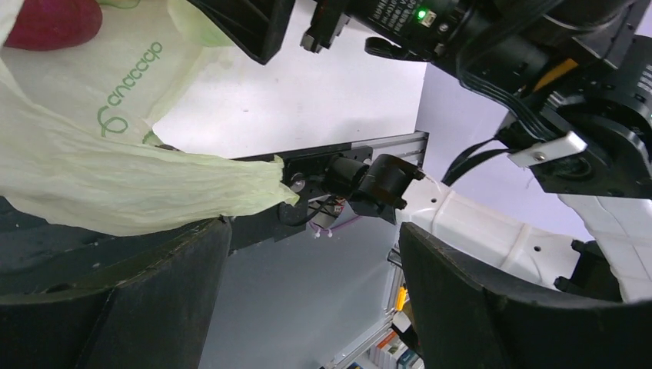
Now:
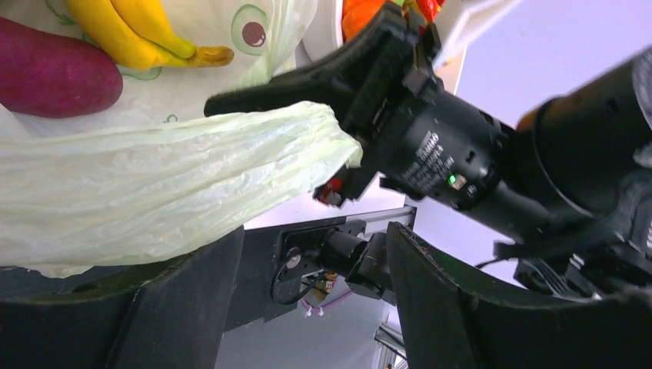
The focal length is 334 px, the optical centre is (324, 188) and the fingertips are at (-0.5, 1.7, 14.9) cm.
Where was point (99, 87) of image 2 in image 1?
[76, 17]
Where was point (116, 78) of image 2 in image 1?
[93, 8]
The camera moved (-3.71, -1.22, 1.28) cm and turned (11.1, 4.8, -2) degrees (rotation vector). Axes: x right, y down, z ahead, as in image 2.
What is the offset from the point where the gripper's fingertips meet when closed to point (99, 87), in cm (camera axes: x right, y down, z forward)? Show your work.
Match in image 1: (76, 17)
Lens distortion: small
Corrected for the turn = (76, 17) rotated by (-11.1, -4.8, 2) degrees = (57, 75)
Shift in x = 57 - 99 = -42 px
Pixels from centre = 57 - 324 = -267 px
Depth = (focal length × move right - pixels from centre × move ahead) / shift = (334 × (-3.71) - (-267) × 1.28) / (-42) = (-1239.14 - (-341.76)) / (-42) = -897.38 / (-42) = 21.4 cm
Right of the camera ≈ -14.6 cm
Down from the camera ≈ -6.6 cm
From the fingertips = (right, down, depth) - fingertips = (-14.6, -6.6, 21.4) - (-0.5, 1.7, 14.9) = (-14.1, -8.3, 6.5) cm
Between the fingers? no
